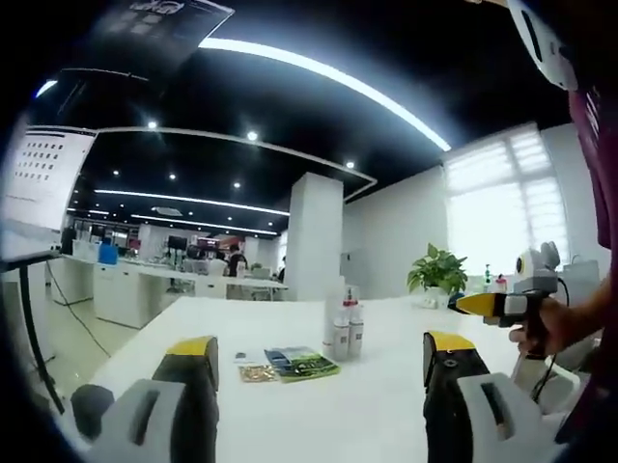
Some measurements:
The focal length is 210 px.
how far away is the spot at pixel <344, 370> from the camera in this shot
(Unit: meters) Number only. 0.33
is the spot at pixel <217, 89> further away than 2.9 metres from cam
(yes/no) no
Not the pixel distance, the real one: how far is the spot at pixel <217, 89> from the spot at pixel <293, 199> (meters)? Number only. 2.39
